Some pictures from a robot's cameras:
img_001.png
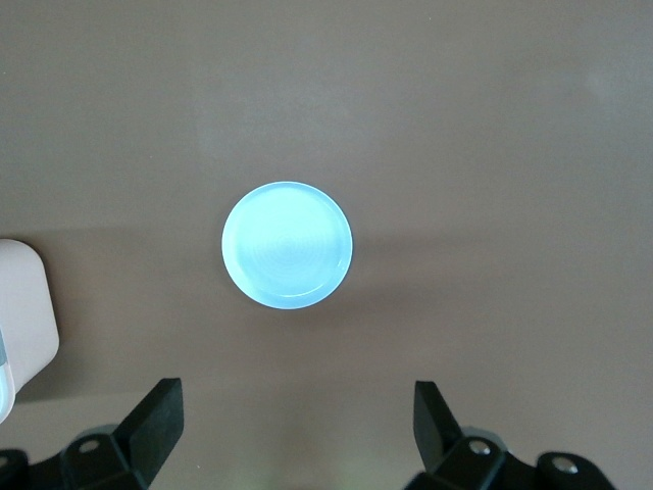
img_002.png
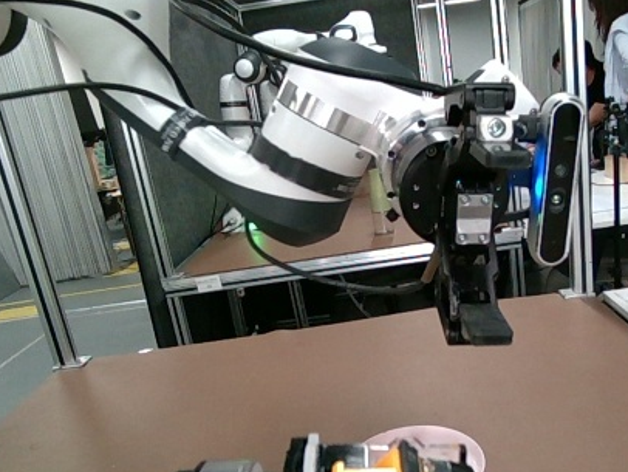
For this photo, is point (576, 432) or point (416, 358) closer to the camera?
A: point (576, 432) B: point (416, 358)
A

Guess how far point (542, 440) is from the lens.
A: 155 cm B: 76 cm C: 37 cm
B

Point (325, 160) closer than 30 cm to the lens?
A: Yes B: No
B

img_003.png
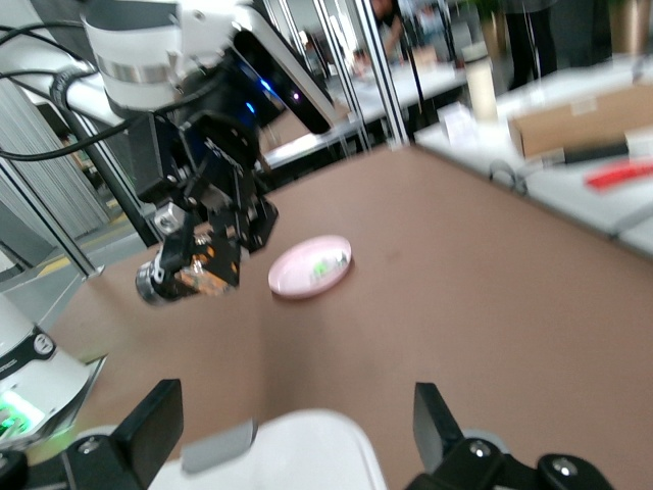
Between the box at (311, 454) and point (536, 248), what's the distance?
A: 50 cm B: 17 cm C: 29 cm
A

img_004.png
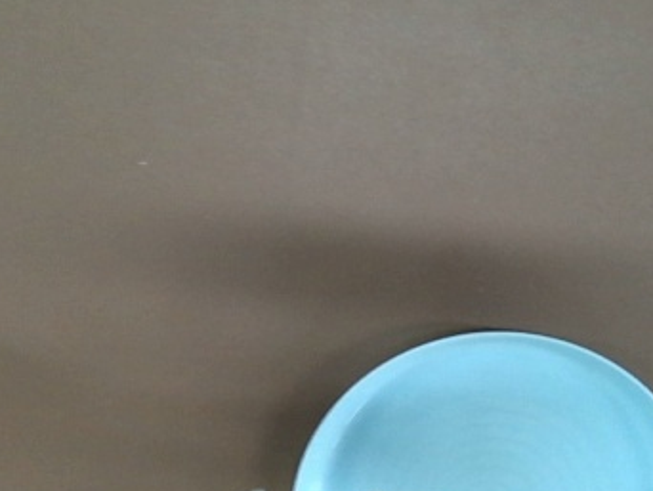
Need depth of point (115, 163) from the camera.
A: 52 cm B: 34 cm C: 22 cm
B

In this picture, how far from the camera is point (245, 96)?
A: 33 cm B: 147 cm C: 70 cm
A

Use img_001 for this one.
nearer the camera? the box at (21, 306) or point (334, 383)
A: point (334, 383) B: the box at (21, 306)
B

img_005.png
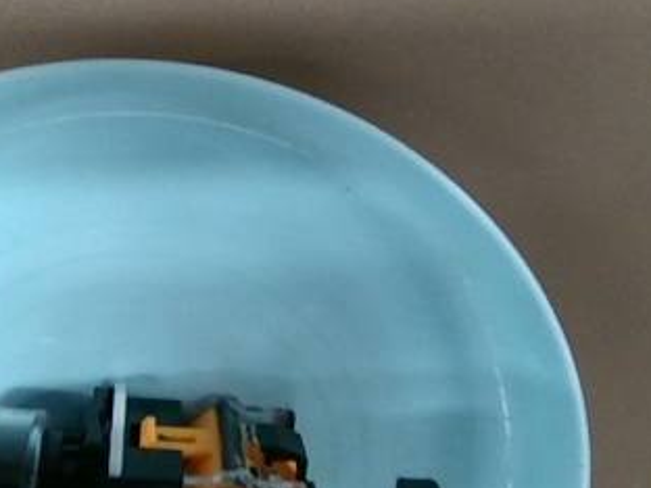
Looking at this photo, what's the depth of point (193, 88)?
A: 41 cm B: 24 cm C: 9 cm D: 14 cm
D

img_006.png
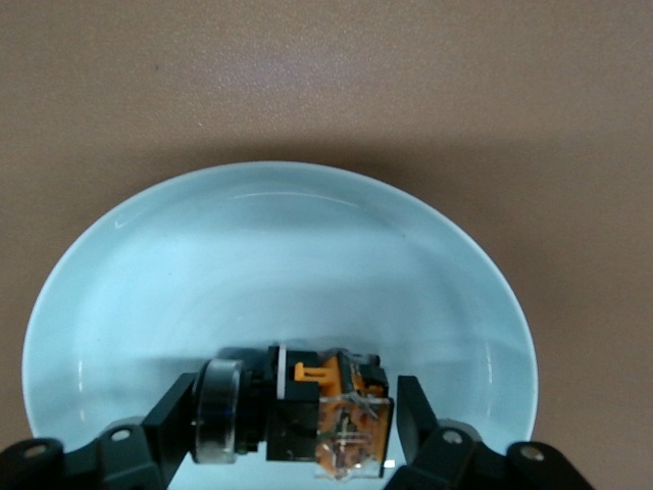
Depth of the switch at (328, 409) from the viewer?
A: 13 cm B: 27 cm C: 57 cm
A

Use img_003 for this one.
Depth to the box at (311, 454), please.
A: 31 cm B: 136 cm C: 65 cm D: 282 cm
A

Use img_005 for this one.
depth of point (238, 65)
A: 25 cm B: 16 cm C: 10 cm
B

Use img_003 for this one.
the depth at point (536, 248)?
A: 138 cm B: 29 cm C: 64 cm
C

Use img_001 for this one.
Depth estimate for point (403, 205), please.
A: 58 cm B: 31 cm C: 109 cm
A

